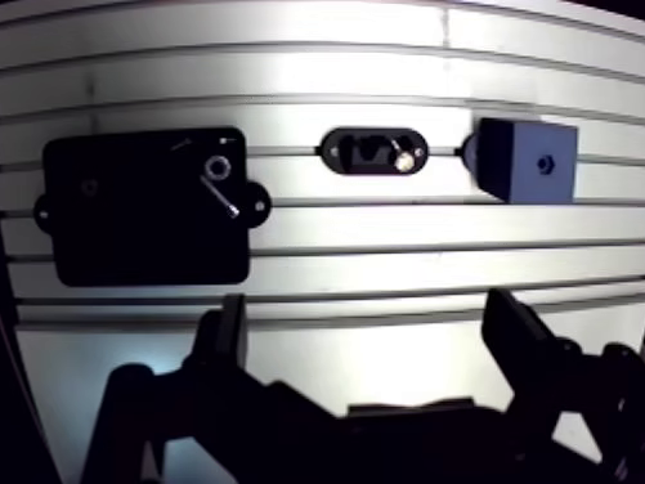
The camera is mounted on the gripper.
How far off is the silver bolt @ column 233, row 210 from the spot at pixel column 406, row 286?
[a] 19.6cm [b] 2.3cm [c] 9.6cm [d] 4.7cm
a
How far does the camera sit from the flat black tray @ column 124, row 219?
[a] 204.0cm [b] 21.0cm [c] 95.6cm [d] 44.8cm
d
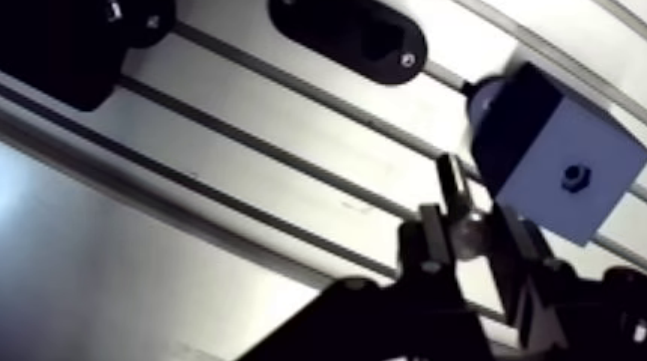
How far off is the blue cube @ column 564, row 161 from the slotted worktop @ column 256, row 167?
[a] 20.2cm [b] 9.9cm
a
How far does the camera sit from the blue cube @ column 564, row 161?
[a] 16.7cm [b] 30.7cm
b
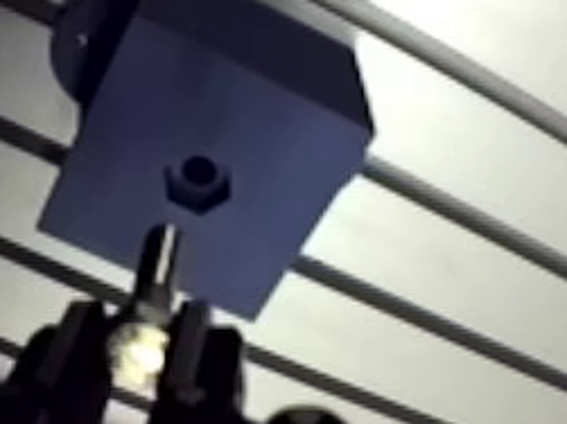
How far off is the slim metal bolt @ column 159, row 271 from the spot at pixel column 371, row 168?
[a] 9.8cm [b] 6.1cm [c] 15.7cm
c
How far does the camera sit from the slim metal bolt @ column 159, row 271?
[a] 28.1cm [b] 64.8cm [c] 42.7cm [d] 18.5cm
d
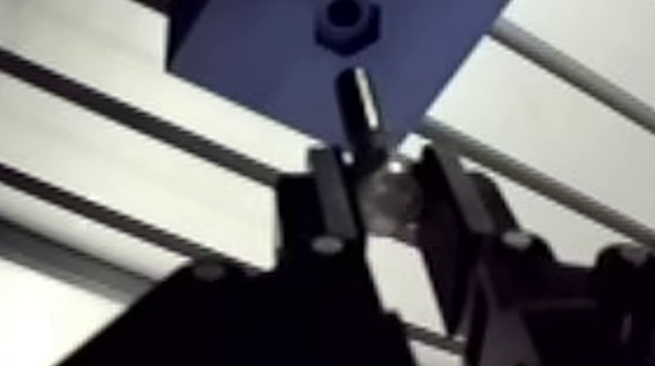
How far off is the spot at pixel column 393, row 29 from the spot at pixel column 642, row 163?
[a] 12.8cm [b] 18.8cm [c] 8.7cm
b
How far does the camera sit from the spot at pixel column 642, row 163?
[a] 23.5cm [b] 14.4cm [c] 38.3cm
c
